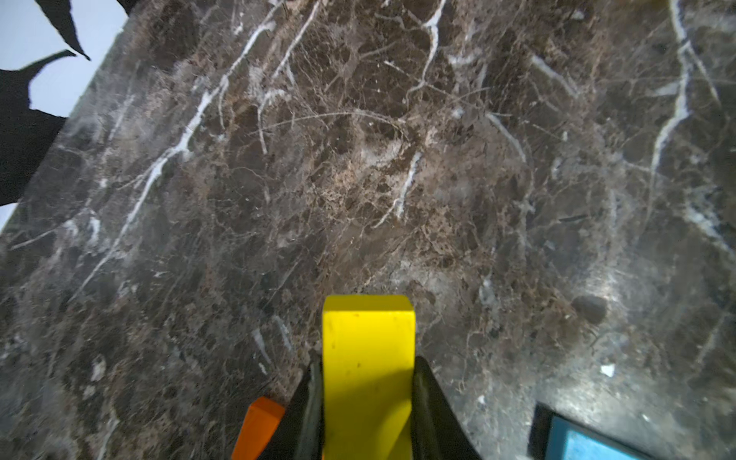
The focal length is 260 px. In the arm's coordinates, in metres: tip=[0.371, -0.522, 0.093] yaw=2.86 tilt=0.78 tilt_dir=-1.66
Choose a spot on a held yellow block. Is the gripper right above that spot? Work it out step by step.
Held yellow block: at (368, 326)
Spot straight below the gripper: (361, 369)
Gap right in the picture ≈ 0.005 m
Gap up in the picture ≈ 0.015 m
Picture right, in the arm's axes = (cos(yaw), sin(yaw)) = (cos(2.86), sin(2.86)) = (-0.961, 0.278)
Picture up, in the arm's axes = (-sin(yaw), cos(yaw)) = (-0.278, -0.961)
Move = gap right * picture right + gap up * picture up = 0.005 * (-0.961, 0.278) + 0.015 * (-0.278, -0.961) = (-0.009, -0.013) m
Target = tip + move = (0.371, -0.522) + (-0.009, -0.013) = (0.362, -0.535) m
Distance to move = sqrt((-0.009)^2 + (-0.013)^2) = 0.016 m
Lined up (within 0.02 m)? 0.016 < 0.02, so yes
